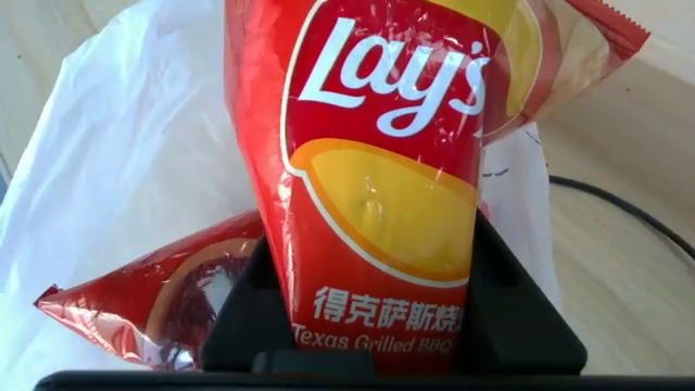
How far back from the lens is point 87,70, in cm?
Around 17.5 cm.
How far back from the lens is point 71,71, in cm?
Around 17.1 cm.
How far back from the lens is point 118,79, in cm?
Around 18.4 cm.
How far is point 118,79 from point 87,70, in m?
approx 0.014 m
